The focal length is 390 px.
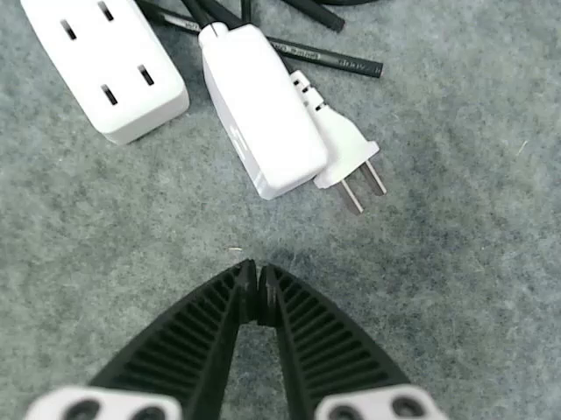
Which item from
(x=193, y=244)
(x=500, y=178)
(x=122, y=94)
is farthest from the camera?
(x=500, y=178)

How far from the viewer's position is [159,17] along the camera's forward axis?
5.50 inches

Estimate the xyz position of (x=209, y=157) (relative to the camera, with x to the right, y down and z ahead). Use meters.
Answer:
(-0.028, -0.019, 0.141)

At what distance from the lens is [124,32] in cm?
11.7

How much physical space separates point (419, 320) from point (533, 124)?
0.318 ft

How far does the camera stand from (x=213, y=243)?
0.138 meters

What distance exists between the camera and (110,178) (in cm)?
13.4

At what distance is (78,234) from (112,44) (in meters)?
0.061

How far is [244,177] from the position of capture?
14.3 centimetres

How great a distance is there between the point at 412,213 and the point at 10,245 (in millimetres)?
140

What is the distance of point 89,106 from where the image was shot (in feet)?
0.375

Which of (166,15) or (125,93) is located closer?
(125,93)

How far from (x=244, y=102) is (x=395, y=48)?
0.078 m

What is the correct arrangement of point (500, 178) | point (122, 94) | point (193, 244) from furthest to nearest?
point (500, 178)
point (193, 244)
point (122, 94)

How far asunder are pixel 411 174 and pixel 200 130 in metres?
0.082

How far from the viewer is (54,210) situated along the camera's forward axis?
0.129 m

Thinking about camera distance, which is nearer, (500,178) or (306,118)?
(306,118)

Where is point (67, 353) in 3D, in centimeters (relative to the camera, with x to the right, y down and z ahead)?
(-7.0, 4.6, 12.6)

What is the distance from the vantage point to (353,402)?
0.070 m

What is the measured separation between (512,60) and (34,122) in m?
0.187

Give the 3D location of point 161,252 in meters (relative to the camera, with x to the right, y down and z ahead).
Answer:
(-0.044, 0.014, 0.135)

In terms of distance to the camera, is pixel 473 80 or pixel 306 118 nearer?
pixel 306 118

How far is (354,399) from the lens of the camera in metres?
0.071
